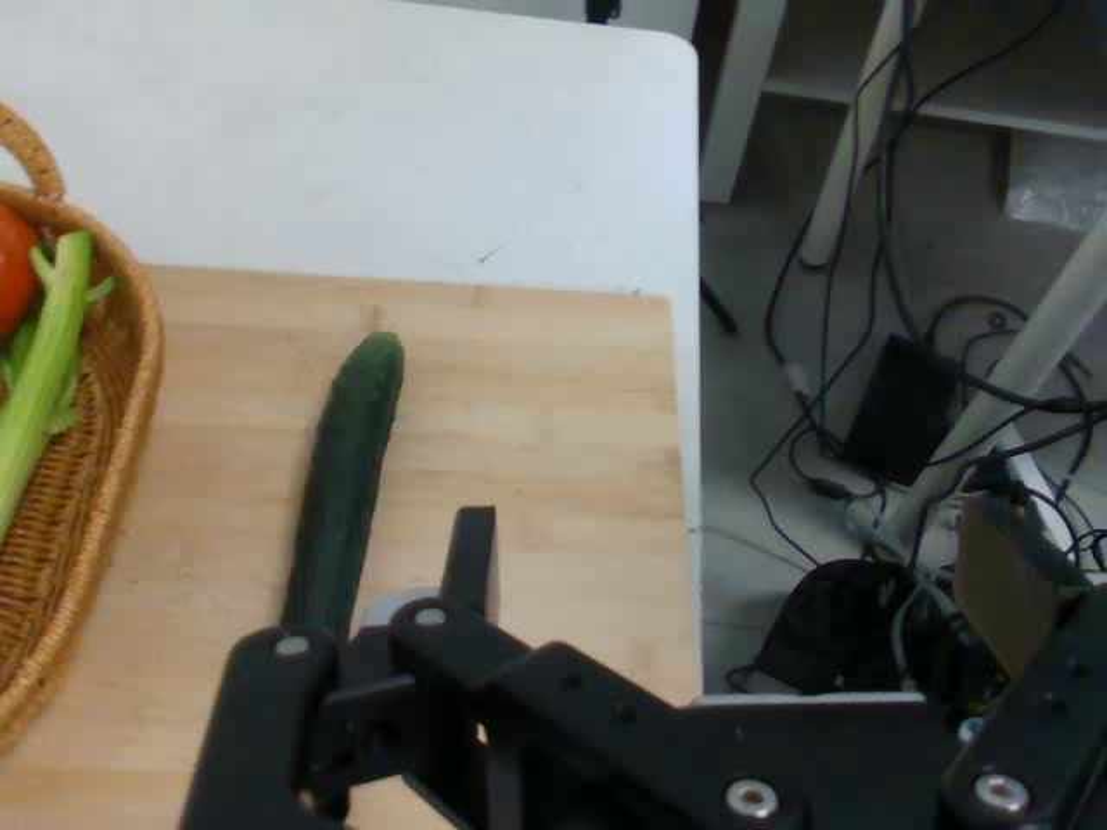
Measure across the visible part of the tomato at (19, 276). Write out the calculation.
Physical size ~ 5.9 cm
Endpoints: (19, 213), (19, 322)
Size in the image = 322 - 213 = 109 px
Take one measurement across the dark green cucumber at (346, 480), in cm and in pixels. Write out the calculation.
Physical size ~ 3.7 cm
Endpoints: (308, 473), (377, 487)
Size in the image = sqrt((377 - 308)**2 + (487 - 473)**2) = 70 px
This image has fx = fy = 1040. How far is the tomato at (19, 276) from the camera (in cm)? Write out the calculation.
Distance from the camera = focal length * physical size / size in the image = 1040 * 5.9 / 109 = 56.3 cm
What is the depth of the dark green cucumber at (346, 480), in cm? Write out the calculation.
Distance from the camera = focal length * physical size / size in the image = 1040 * 3.7 / 70 = 55.0 cm
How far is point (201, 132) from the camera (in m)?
0.760
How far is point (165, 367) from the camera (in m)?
0.621
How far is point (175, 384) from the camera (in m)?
0.615
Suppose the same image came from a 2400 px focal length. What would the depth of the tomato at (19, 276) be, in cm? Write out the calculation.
Distance from the camera = focal length * physical size / size in the image = 2400 * 5.9 / 109 = 129.9 cm
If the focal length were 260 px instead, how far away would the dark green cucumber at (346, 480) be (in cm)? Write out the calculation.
Distance from the camera = focal length * physical size / size in the image = 260 * 3.7 / 70 = 13.7 cm
